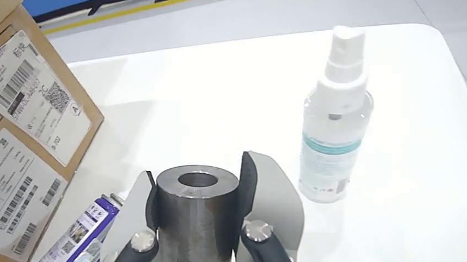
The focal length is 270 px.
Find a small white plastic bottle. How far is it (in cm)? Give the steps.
Pixel: (339, 108)
Endpoints: (304, 104), (367, 124)
Size in pixels = √((367 - 304)² + (124 - 104)²) = 66 px
Real size ≈ 3.9 cm
Depth = focal length × real size / size in pixels = 270 × 3.9 / 66 = 16.0 cm
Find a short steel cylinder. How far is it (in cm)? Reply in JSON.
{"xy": [195, 197], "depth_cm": 10.0}
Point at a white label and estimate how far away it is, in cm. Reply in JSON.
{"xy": [17, 82], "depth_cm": 25.2}
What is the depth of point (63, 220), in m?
0.289
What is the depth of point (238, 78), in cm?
34.6
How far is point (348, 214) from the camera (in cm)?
21.7
